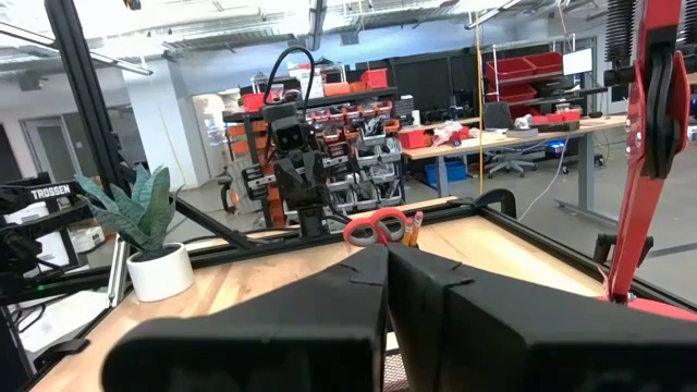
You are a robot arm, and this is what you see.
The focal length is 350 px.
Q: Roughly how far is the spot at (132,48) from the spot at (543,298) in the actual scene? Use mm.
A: 5646 millimeters or so.
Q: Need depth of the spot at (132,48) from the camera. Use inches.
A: Its depth is about 178.3 inches.
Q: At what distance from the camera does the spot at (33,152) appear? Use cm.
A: I'd say 432.6 centimeters.
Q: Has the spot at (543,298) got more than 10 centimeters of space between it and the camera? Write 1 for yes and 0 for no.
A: 0
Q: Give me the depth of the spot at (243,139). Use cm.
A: It's 267.2 centimeters away.
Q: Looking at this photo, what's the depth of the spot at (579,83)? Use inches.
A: 156.0 inches, roughly.
